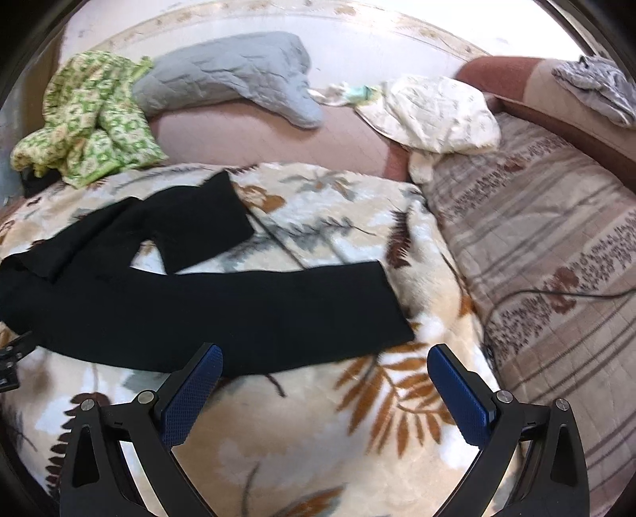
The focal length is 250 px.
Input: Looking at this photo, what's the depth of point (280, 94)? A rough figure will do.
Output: 428 mm.
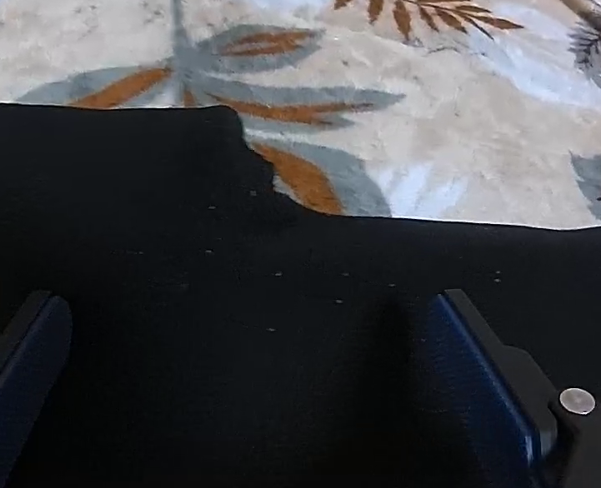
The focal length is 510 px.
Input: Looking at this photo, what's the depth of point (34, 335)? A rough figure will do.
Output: 92 mm.
